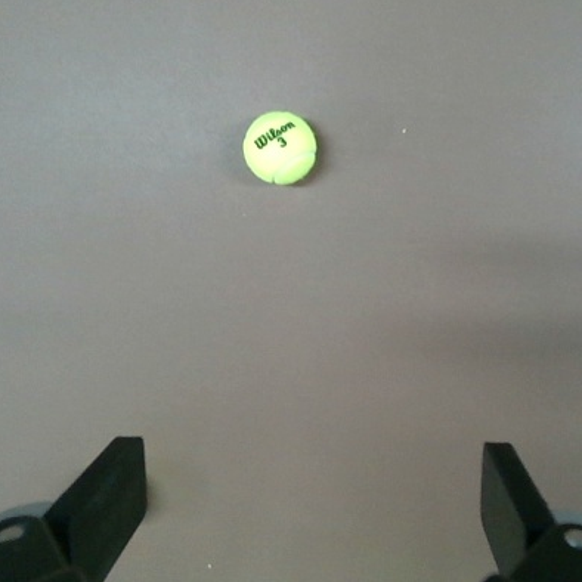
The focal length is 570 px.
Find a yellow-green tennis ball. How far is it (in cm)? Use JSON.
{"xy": [278, 141], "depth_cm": 51.7}
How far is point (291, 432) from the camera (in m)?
0.622
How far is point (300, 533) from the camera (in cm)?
64.0
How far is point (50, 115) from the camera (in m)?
0.579
